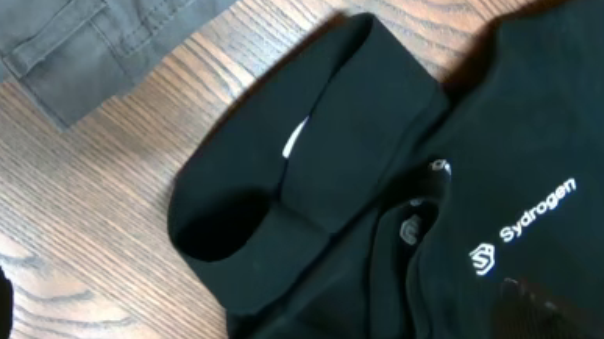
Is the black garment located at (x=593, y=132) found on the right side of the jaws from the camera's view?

Yep

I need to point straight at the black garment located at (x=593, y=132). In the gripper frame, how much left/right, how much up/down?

Right 9.1 inches, then down 3.5 inches

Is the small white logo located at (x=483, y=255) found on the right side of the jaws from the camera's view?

Yep

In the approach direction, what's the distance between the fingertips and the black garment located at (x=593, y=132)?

Approx. 9.2 inches

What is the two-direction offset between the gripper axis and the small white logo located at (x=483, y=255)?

Right 6.0 inches, then down 6.3 inches

